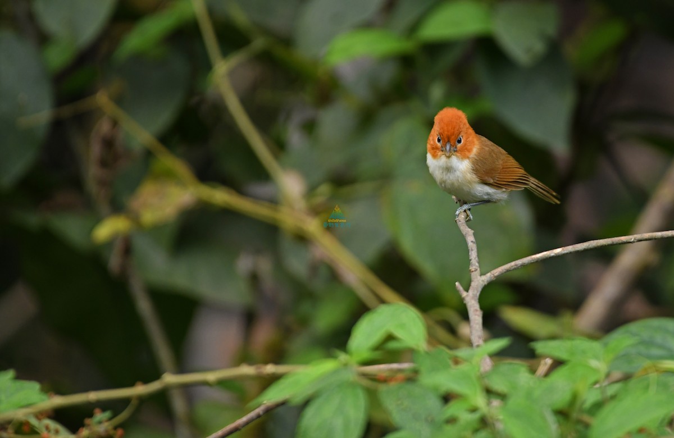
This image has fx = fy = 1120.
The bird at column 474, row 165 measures 1.8 inches across.
